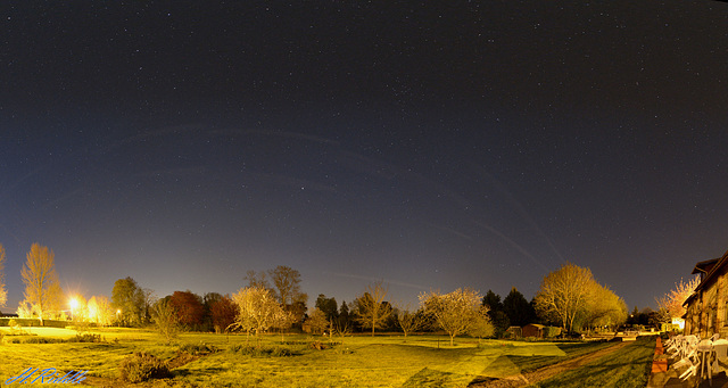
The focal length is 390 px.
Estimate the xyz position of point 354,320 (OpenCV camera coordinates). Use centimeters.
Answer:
(-63, 828, 2548)

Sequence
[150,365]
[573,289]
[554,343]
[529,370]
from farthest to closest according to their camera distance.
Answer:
[554,343], [573,289], [529,370], [150,365]

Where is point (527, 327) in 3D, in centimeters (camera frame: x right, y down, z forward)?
(943, 769, 2244)

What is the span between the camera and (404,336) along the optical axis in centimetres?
2709

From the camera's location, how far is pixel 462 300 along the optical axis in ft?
84.2

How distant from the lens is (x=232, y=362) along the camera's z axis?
14.5 m

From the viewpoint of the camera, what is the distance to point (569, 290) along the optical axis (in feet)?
53.4

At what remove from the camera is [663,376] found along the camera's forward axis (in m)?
7.31

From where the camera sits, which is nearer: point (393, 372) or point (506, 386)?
point (506, 386)

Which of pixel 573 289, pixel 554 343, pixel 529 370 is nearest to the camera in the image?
pixel 529 370

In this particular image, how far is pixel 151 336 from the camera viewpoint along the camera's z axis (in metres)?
12.8

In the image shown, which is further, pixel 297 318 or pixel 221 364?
pixel 297 318

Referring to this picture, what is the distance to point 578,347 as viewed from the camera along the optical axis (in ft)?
53.7

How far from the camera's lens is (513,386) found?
11.6 meters

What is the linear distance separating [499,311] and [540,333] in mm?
2433

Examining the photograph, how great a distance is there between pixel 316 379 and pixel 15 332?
8.85 m

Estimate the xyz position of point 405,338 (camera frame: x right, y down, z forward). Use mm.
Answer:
(2801, 9746, 26203)

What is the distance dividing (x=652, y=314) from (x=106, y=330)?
46.7 meters

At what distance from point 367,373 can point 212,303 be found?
262 inches

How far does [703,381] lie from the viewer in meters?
5.66

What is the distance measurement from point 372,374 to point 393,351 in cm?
555

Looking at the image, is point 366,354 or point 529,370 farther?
point 366,354

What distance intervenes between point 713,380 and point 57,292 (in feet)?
47.8
